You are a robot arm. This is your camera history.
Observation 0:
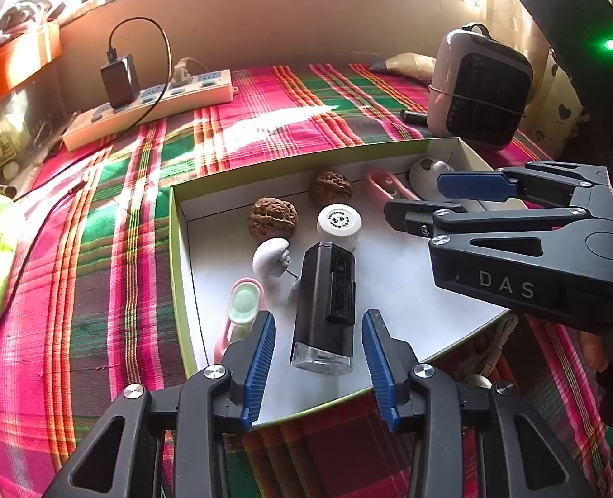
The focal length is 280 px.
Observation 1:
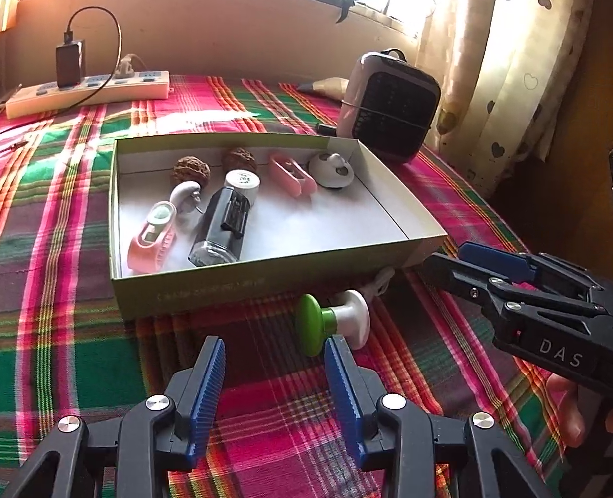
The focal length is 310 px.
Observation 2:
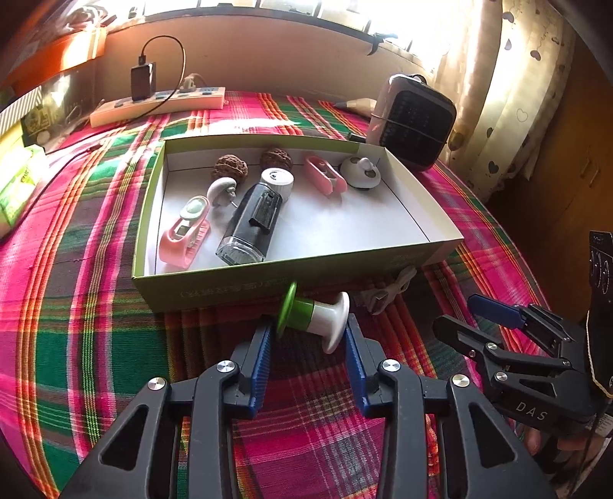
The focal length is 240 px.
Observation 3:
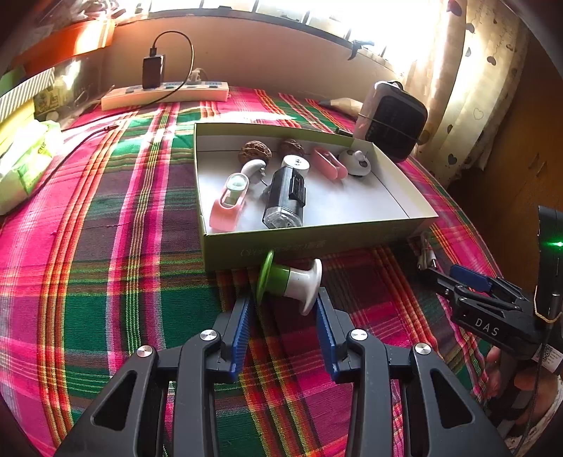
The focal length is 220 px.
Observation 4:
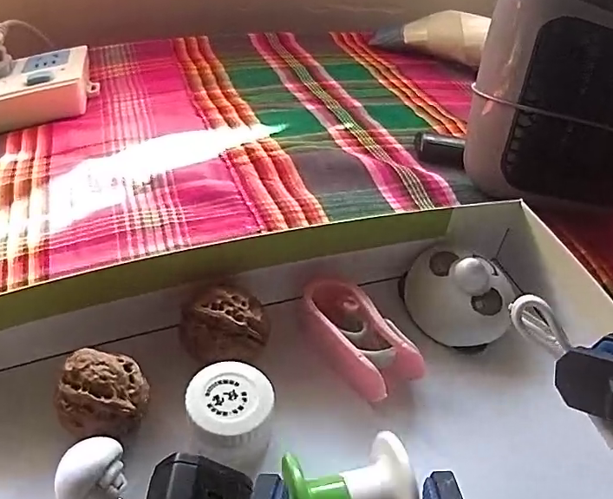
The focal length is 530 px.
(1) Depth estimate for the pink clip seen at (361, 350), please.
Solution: Roughly 0.178 m.
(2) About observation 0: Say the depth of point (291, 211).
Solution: About 0.167 m from the camera.
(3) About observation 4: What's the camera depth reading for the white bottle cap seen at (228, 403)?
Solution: It's 0.149 m away.
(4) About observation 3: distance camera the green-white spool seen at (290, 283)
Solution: The camera is 0.113 m from the green-white spool seen at (290, 283).
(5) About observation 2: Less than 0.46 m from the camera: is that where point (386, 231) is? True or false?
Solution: True.
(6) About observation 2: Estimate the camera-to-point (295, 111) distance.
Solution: Around 0.370 m.
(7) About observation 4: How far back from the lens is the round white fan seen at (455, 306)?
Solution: About 0.191 m.
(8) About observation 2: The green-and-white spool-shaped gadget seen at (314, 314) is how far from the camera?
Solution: Looks like 0.114 m.
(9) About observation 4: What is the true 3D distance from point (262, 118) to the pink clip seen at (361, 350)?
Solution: The distance is about 0.198 m.
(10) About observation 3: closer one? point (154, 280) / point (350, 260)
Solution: It looks like point (154, 280) is nearer.
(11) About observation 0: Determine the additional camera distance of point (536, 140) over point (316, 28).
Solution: 0.228 m.
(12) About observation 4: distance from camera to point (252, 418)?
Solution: I'd say 0.146 m.
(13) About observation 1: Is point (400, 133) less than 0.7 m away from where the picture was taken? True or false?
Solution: True.
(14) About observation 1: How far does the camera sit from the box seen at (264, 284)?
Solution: Roughly 0.168 m from the viewpoint.
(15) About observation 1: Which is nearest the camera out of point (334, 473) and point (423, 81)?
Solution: Point (334, 473) is closer.
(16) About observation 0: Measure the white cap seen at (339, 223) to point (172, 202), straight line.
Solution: It's about 0.102 m.
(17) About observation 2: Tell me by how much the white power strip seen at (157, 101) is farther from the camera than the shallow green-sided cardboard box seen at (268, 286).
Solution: Looks like 0.132 m.
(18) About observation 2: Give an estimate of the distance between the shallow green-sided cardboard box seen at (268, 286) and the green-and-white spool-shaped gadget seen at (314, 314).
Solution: 0.030 m
